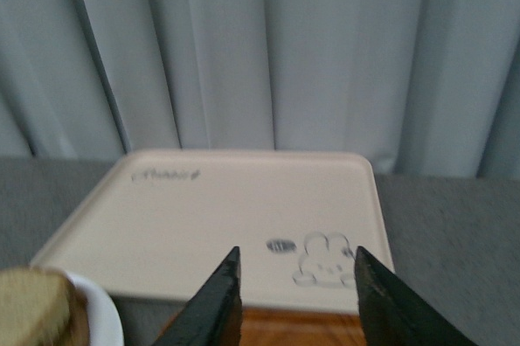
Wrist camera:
To center the round glossy white plate at (106, 328) on the tool axis, the gripper moves 13 cm left and 17 cm down.
From the end effector fingertips to the beige rabbit-printed tray at (168, 212) it is 37 cm.
In camera coordinates, the round glossy white plate at (106, 328) has a depth of 28 cm.
